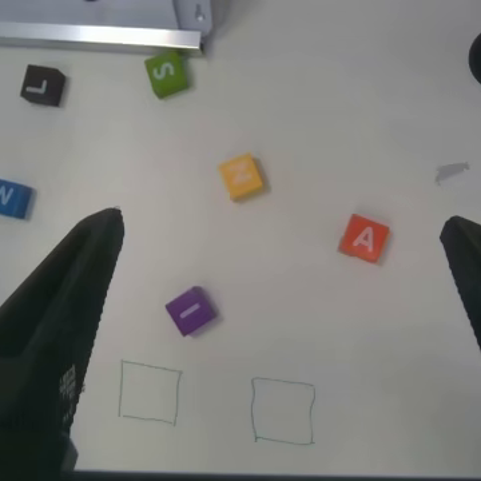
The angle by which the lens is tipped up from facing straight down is 9°.
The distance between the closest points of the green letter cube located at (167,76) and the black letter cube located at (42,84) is 8 centimetres.
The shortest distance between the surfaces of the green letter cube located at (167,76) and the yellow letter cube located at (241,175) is 8 centimetres.
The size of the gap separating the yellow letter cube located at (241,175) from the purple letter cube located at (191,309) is 8 centimetres.
